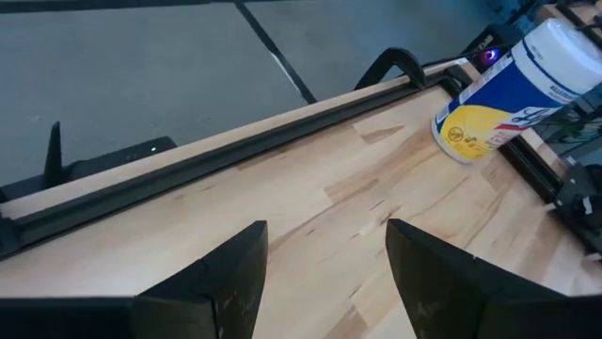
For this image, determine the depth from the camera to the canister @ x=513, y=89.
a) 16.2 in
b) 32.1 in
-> a
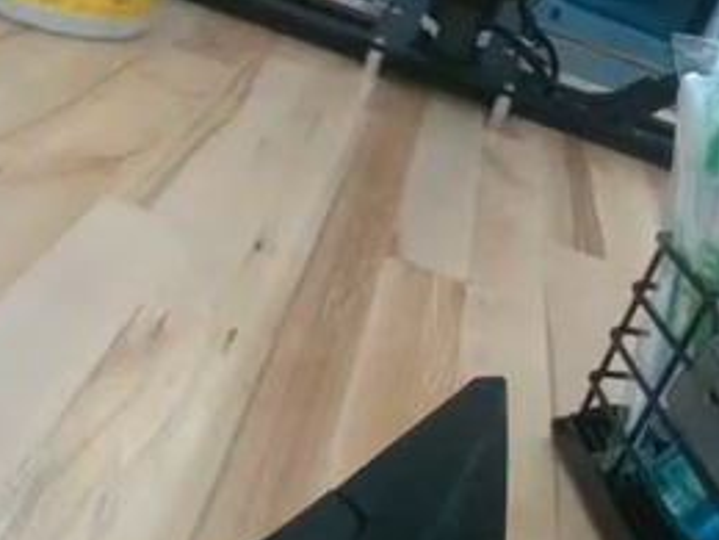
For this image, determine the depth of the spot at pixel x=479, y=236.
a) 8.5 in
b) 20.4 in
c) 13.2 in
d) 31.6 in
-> b
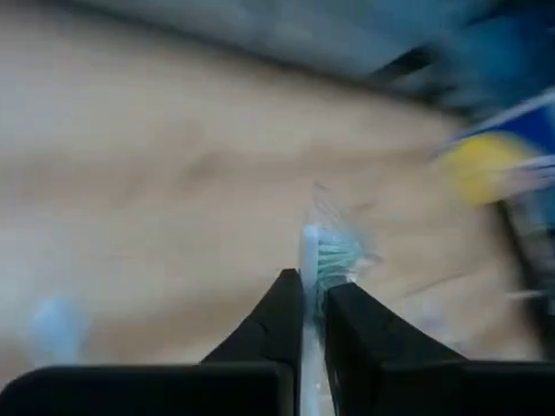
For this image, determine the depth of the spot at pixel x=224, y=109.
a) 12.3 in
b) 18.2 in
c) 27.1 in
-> a
